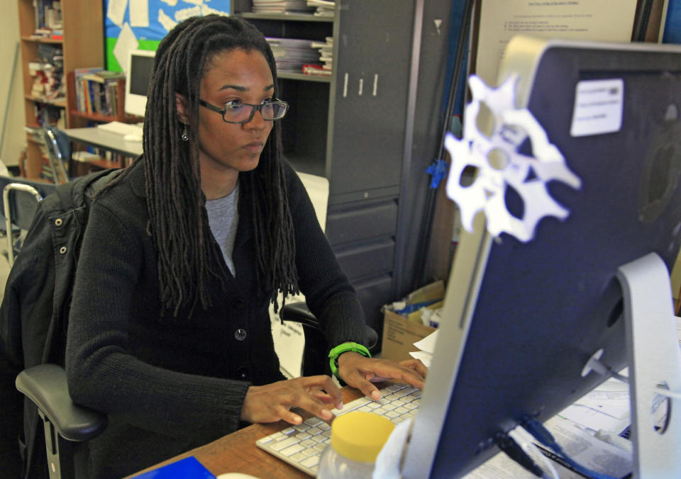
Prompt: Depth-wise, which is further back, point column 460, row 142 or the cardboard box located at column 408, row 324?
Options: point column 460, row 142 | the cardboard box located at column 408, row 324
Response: the cardboard box located at column 408, row 324

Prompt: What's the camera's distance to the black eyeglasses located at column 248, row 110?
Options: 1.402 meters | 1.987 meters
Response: 1.402 meters

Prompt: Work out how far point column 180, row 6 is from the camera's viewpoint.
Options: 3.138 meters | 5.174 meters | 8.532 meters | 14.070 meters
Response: 3.138 meters

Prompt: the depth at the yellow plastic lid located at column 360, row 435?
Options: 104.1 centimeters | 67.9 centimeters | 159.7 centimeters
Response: 104.1 centimeters

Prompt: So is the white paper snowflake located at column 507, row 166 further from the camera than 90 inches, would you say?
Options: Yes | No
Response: No

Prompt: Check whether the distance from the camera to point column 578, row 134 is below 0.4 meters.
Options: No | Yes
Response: No

